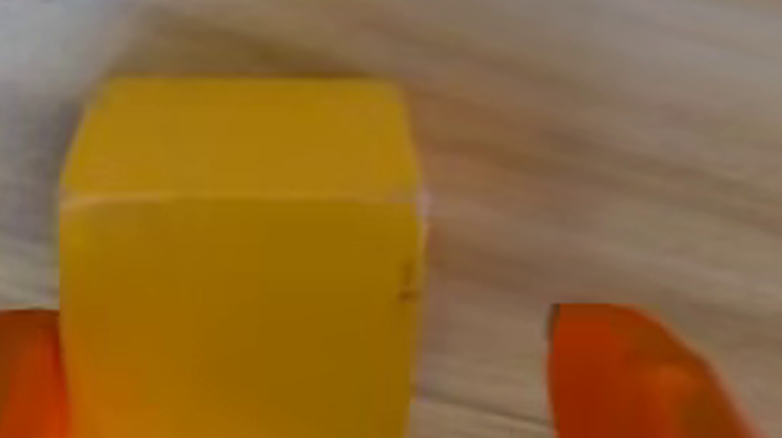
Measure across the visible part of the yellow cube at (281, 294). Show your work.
Real span ≈ 3.7 cm
Edge pixels: (60, 294), (417, 294)
Apparent span = 417 - 60 = 357 px
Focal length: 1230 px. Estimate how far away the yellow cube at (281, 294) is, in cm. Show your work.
Depth = focal length * real span / apparent span = 1230 * 3.7 / 357 = 12.7 cm
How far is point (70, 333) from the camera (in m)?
0.13
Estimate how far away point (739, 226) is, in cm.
16.9
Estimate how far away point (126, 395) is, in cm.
13.5
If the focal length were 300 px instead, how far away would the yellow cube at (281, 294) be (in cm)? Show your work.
Depth = focal length * real span / apparent span = 300 * 3.7 / 357 = 3.1 cm
